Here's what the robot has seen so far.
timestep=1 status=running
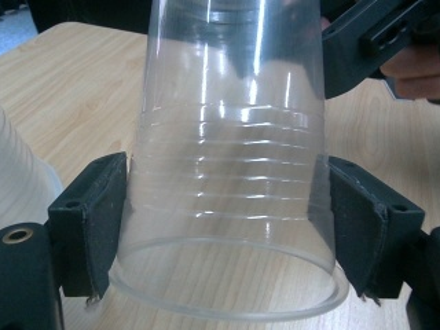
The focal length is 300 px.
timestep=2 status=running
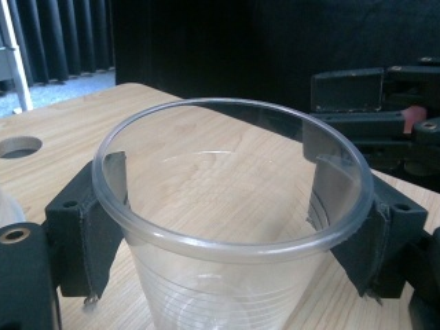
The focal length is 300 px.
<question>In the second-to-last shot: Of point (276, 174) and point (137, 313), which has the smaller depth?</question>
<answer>point (276, 174)</answer>
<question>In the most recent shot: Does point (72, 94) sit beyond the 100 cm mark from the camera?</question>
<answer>yes</answer>
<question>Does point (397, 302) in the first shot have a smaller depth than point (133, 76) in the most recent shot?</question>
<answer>yes</answer>
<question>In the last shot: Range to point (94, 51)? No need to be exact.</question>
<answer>roughly 221 cm</answer>
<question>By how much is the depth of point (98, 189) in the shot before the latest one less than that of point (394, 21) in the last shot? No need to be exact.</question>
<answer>84 cm</answer>
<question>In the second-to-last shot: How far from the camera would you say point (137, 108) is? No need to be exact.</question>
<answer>roughly 32 cm</answer>
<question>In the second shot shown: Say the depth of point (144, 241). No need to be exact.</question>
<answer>roughly 7 cm</answer>
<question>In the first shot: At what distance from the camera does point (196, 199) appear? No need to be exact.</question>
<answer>roughly 8 cm</answer>
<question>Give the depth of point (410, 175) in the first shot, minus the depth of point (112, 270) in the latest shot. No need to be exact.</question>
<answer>7 cm</answer>
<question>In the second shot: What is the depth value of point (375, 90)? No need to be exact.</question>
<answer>roughly 19 cm</answer>
